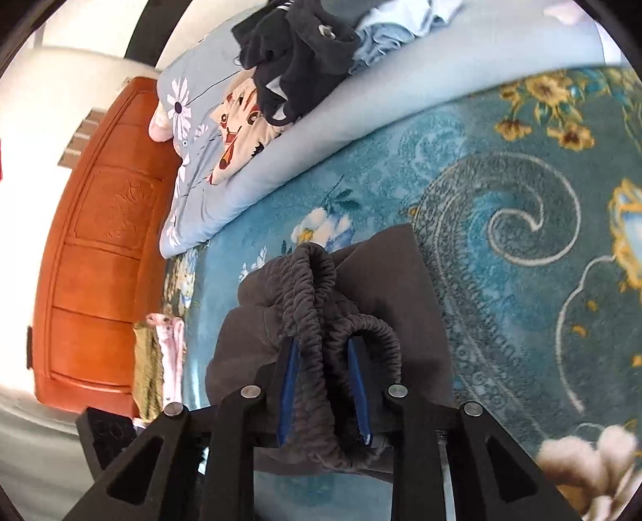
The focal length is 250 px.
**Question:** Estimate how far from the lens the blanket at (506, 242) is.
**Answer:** 13.8 centimetres

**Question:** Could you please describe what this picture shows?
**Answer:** A black gripper with blue-lined jaws is at a dark grey garment on a bed with a blue floral cover, with more clothes and a reddish-brown headboard nearby.

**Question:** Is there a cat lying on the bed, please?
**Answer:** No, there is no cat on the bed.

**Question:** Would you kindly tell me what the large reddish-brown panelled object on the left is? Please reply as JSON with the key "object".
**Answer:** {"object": "headboard"}

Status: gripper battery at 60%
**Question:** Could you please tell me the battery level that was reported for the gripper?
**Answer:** 60%

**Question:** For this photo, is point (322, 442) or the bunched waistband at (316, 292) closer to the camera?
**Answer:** Point (322, 442)

